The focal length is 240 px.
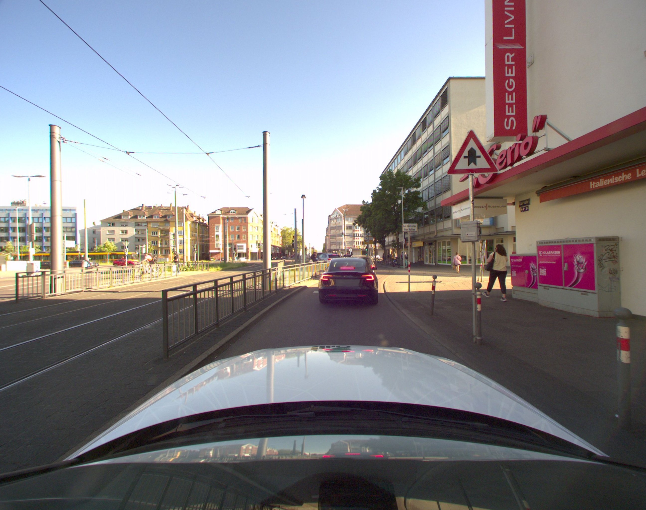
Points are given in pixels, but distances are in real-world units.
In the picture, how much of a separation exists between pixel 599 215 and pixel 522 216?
2130mm

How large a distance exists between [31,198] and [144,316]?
2769 cm

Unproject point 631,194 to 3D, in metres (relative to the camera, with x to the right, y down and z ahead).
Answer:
(6.26, -1.19, 4.98)

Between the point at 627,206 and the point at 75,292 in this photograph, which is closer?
the point at 627,206

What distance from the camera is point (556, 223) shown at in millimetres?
6585

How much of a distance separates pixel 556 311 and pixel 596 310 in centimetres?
68

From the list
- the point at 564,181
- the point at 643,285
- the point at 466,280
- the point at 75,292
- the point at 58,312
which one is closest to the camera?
the point at 643,285

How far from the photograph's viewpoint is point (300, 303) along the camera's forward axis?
7.55m

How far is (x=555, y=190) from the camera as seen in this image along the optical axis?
242 inches

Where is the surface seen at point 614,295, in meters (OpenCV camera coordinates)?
(6.20, 0.89, 5.22)

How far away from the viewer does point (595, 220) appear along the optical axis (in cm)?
564

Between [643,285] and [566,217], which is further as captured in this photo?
[566,217]

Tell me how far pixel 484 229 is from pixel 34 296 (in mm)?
32298

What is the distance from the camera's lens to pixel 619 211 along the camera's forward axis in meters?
5.18

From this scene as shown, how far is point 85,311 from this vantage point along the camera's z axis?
21.1ft

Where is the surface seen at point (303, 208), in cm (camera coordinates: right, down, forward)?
(-131, -240, 1301)

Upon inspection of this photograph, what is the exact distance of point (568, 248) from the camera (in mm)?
5756

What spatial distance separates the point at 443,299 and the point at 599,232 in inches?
154

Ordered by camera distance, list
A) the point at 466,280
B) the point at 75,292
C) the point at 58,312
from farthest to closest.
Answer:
1. the point at 466,280
2. the point at 75,292
3. the point at 58,312

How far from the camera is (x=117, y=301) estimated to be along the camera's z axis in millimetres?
7884

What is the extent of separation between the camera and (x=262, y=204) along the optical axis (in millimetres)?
9958

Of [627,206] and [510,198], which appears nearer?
[627,206]

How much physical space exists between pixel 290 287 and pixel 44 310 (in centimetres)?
733
